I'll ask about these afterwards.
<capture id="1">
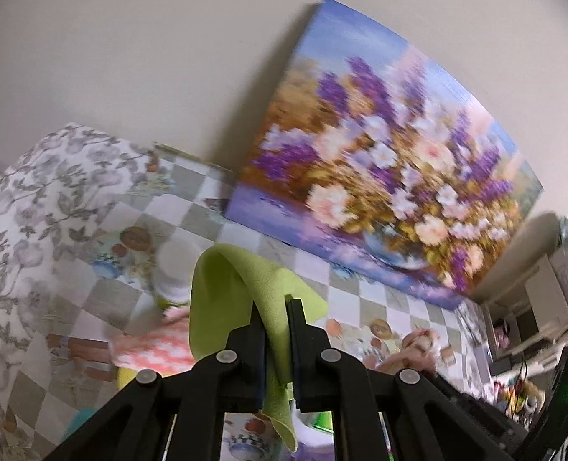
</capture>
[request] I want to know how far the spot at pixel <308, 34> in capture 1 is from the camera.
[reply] approximately 0.283 m
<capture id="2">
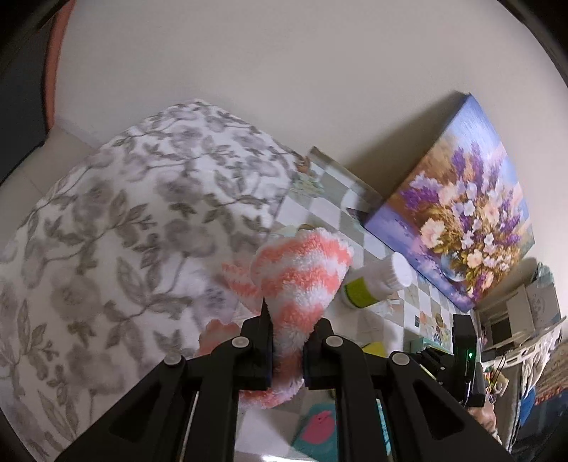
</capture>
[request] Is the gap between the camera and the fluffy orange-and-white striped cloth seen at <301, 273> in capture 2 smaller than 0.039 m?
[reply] no
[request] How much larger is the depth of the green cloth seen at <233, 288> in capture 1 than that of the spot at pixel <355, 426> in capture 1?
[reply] approximately 0.094 m
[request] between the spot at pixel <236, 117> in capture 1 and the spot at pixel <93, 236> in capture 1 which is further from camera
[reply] the spot at pixel <236, 117> in capture 1
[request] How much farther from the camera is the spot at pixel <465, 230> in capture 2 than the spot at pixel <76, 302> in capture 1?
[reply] 0.158 m
